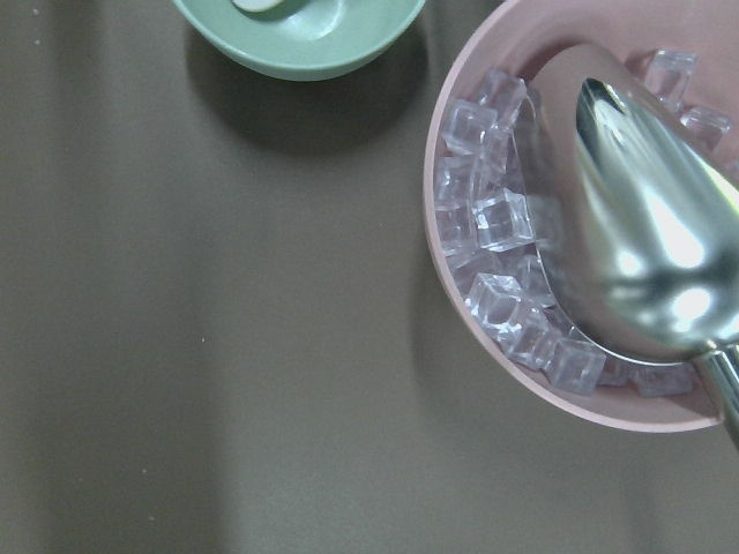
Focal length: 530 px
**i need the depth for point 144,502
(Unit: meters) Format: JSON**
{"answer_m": 0.284}

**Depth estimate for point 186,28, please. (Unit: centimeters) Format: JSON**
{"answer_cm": 29.9}

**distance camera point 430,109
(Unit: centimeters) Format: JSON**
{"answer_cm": 31.2}

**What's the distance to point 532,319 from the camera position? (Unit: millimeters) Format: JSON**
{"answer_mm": 243}

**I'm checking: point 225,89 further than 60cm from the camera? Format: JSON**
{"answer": false}

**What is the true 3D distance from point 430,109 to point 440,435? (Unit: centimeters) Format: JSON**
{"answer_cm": 18.9}

